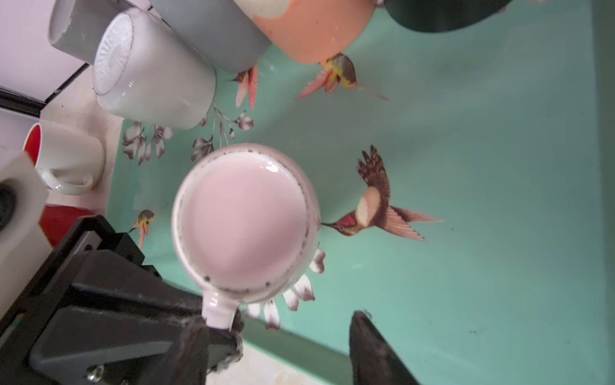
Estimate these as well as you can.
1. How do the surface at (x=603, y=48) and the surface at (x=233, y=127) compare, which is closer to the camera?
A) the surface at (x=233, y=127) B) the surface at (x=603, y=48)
B) the surface at (x=603, y=48)
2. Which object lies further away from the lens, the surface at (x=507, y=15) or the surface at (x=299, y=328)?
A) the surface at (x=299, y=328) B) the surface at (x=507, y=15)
A) the surface at (x=299, y=328)
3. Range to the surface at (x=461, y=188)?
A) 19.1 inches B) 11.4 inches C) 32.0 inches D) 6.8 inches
D) 6.8 inches
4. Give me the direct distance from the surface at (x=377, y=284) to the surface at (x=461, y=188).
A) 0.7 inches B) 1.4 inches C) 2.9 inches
C) 2.9 inches
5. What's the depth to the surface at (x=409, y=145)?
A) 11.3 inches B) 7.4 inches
B) 7.4 inches
